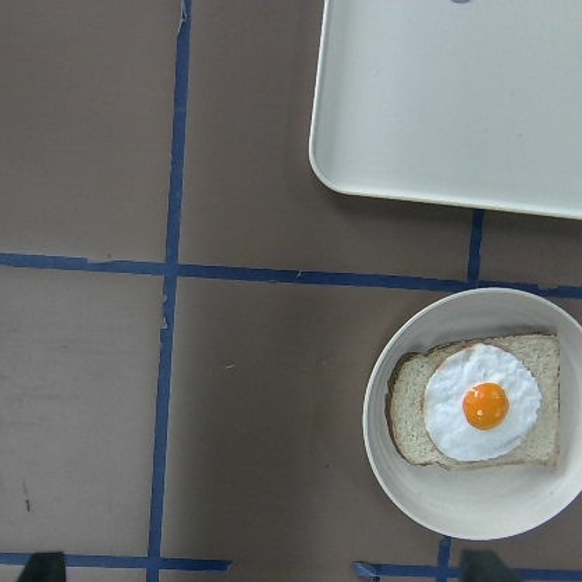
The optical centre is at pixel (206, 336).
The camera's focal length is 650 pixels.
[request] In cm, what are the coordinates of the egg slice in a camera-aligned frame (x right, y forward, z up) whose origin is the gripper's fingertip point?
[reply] (19.9, 33.3, 1.2)
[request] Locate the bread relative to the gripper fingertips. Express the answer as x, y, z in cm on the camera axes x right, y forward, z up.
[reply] (24.4, 34.4, 4.8)
